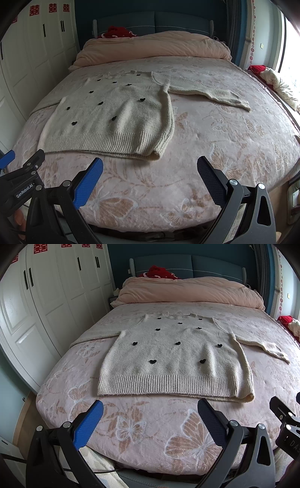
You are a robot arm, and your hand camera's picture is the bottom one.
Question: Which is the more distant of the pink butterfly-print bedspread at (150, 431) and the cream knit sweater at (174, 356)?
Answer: cream knit sweater

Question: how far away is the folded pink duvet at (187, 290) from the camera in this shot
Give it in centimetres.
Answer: 79.0

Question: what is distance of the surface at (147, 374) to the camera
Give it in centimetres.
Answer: 31.0

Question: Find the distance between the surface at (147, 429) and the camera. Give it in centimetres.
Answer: 21.4

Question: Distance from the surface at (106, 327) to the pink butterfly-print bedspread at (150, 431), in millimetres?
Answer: 578

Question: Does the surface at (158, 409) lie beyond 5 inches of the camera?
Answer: Yep

